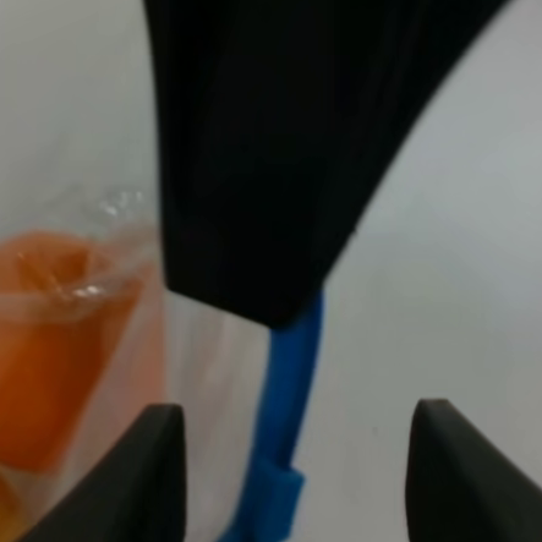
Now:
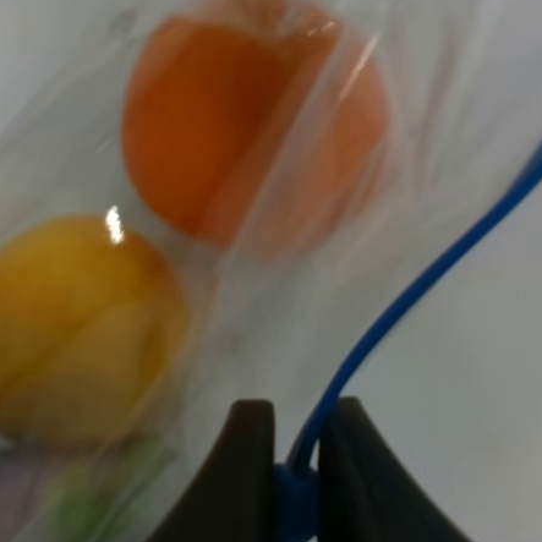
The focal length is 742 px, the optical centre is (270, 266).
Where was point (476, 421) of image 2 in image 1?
out of view
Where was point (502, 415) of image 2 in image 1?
out of view
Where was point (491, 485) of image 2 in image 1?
out of view
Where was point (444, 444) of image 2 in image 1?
out of view
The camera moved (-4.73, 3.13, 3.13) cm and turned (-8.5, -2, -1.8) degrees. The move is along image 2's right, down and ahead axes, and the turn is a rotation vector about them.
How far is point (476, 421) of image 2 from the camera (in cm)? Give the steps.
Match in image 1: out of view, so can't triangulate
Estimated depth ≈ 21.1 cm
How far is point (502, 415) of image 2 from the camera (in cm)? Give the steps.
Match in image 1: out of view, so can't triangulate
Estimated depth ≈ 21.0 cm
